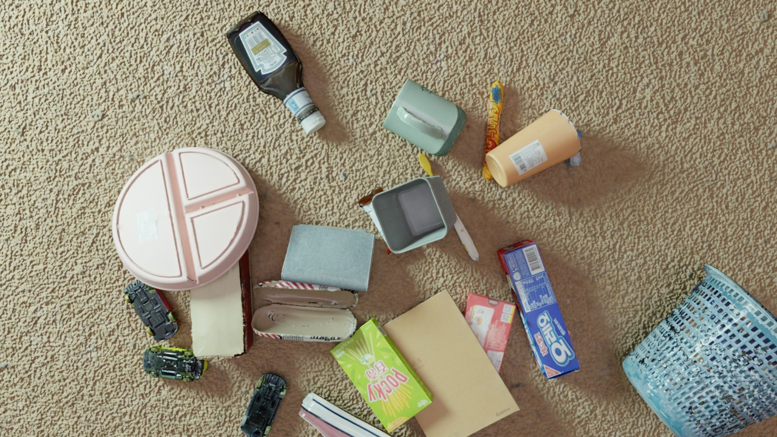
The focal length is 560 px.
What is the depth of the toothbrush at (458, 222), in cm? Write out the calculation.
Edges: (420, 152), (477, 260)
Actual size parallel to the image plane ≈ 19.2 cm
Apparent size = sqrt((477 - 420)^2 + (260 - 152)^2) = 122 px
Distance from the camera = focal length * actual size / apparent size = 560 * 19.2 / 122 = 88.1 cm
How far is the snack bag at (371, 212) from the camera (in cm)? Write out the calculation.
Edges: (379, 187), (388, 253)
Actual size parallel to the image plane ≈ 10.5 cm
Apparent size = sqrt((388 - 379)^2 + (253 - 187)^2) = 67 px
Distance from the camera = focal length * actual size / apparent size = 560 * 10.5 / 67 = 87.8 cm
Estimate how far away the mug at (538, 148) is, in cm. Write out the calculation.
Edges: (493, 178), (573, 124)
Actual size parallel to the image plane ≈ 14.5 cm
Apparent size = sqrt((573 - 493)^2 + (178 - 124)^2) = 97 px
Distance from the camera = focal length * actual size / apparent size = 560 * 14.5 / 97 = 83.7 cm
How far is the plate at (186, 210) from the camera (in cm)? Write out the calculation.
Edges: (112, 218), (258, 218)
Actual size parallel to the image plane ≈ 21.8 cm
Apparent size = 258 - 112 = 146 px
Distance from the camera = focal length * actual size / apparent size = 560 * 21.8 / 146 = 83.6 cm
